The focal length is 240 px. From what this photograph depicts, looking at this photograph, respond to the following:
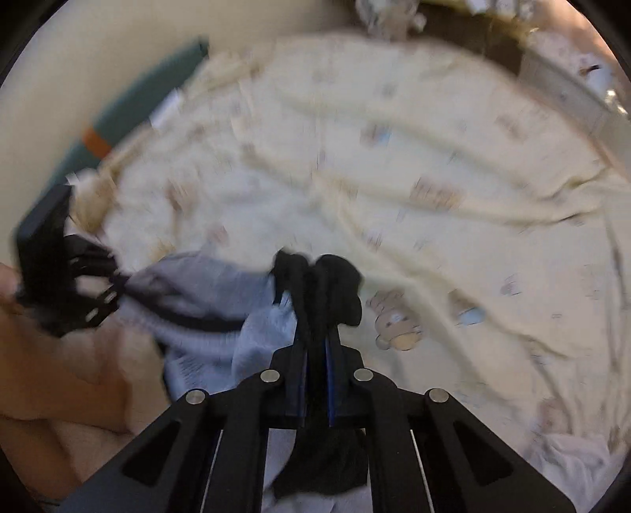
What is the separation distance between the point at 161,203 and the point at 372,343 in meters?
0.43

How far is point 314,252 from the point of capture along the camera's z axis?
295 mm

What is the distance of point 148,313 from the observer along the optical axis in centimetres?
17.3

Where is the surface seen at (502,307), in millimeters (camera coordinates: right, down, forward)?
(227, 57, 228)

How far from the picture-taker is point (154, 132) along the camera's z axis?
0.50 metres

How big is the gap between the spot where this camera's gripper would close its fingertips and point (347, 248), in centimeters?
17.4

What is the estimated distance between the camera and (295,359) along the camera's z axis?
89 mm

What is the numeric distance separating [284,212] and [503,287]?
1.026ft

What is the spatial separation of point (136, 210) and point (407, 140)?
0.54 meters

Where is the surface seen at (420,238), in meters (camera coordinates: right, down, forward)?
(0.133, -0.028, 0.288)

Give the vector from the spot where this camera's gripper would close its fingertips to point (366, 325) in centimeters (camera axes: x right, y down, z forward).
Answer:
(5.5, 3.5, 13.2)

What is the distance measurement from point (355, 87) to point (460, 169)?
1.015 feet

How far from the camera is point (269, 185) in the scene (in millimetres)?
364

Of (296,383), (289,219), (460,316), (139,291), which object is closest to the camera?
(296,383)

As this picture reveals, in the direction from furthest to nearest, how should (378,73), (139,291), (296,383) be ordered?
1. (378,73)
2. (139,291)
3. (296,383)

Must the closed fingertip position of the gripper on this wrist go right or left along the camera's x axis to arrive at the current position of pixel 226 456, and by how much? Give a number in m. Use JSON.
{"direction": "left", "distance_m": 0.023}

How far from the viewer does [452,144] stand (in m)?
0.33

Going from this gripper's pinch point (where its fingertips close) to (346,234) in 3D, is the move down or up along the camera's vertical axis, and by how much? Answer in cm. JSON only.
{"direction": "up", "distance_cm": 7.0}

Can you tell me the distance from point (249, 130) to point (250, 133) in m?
0.01

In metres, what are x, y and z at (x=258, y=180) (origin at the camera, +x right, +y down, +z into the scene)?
(-0.094, -0.130, 0.373)

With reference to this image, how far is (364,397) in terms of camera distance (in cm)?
6.9

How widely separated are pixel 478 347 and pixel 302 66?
2.422ft

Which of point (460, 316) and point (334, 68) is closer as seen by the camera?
point (460, 316)

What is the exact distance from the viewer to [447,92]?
36.9 cm

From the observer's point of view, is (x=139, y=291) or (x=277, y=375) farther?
(x=139, y=291)

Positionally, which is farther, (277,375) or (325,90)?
(325,90)

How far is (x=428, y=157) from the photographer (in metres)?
0.33
